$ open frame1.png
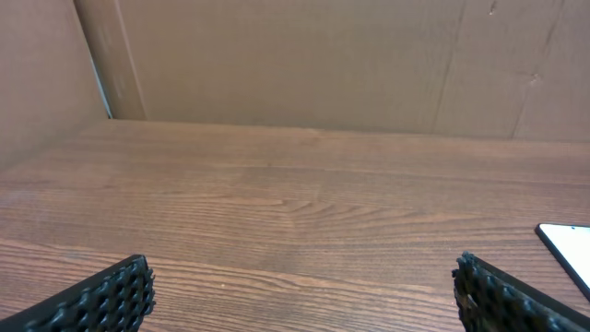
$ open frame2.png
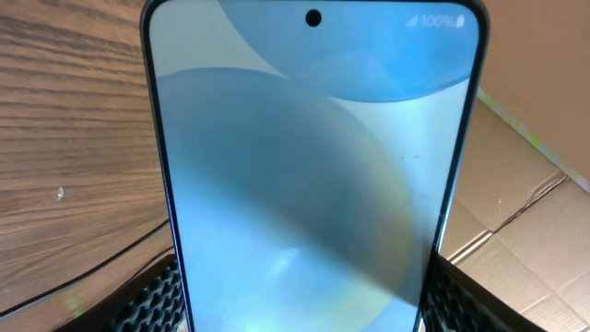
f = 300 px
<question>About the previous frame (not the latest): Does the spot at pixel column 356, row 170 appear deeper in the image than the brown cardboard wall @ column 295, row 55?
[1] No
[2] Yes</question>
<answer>[1] No</answer>
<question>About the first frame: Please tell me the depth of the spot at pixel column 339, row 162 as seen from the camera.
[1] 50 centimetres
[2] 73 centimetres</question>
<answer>[1] 50 centimetres</answer>
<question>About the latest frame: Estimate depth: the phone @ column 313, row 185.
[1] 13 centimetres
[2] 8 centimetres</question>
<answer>[2] 8 centimetres</answer>
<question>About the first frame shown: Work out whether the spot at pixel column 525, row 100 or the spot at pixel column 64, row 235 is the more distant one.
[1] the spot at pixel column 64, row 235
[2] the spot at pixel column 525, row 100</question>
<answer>[2] the spot at pixel column 525, row 100</answer>
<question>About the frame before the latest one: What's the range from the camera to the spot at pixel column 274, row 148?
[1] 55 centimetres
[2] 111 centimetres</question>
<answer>[1] 55 centimetres</answer>
